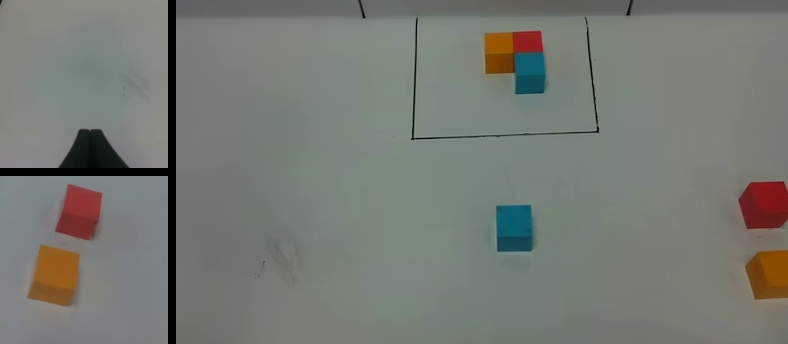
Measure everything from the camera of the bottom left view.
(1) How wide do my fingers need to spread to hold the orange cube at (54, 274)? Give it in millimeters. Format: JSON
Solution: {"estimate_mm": 40}
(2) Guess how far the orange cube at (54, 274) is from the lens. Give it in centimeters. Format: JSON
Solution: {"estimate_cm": 35.6}
